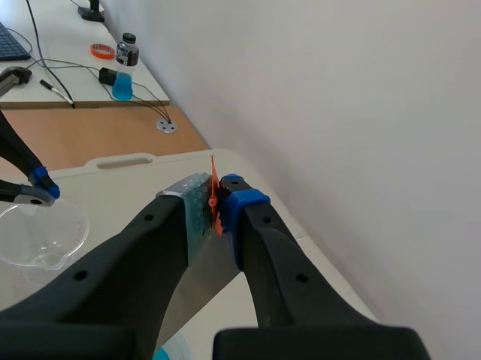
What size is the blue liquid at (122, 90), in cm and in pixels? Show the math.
True span: about 9.1 cm
Opposite edges: (122, 73), (122, 100)
Span in pixels = 100 - 73 = 27 px
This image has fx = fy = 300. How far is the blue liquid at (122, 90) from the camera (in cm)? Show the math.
Distance from the camera = focal length * true span / span in pixels = 300 * 9.1 / 27 = 101.1 cm
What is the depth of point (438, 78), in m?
0.503
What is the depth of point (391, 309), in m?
0.647
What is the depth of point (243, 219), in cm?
10.1
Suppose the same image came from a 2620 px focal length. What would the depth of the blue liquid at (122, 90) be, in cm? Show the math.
Distance from the camera = focal length * true span / span in pixels = 2620 * 9.1 / 27 = 883.0 cm
